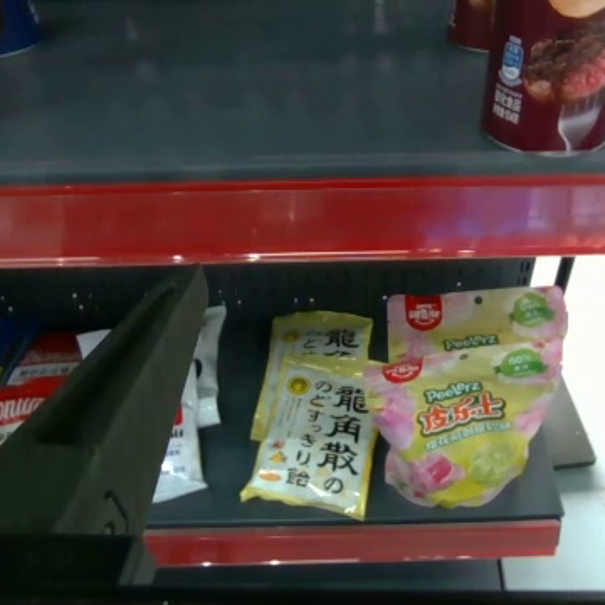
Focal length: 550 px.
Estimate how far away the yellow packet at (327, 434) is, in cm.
64.0
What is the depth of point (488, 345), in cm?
52.6
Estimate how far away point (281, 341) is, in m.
0.742
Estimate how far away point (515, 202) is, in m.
0.274
